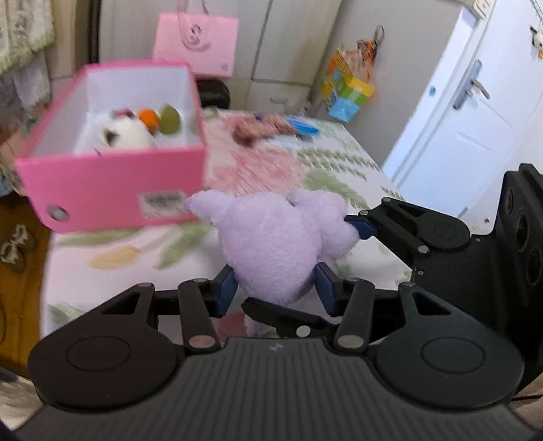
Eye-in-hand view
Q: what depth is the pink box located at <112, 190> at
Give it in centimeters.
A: 20.9 centimeters.
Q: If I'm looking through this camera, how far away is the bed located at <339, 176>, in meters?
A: 0.441 meters.
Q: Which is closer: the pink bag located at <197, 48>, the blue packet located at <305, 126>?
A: The blue packet.
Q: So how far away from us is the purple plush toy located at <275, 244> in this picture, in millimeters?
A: 146 millimeters.
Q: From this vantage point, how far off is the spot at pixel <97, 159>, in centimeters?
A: 17.8 centimeters.
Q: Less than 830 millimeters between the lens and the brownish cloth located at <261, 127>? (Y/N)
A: Y.
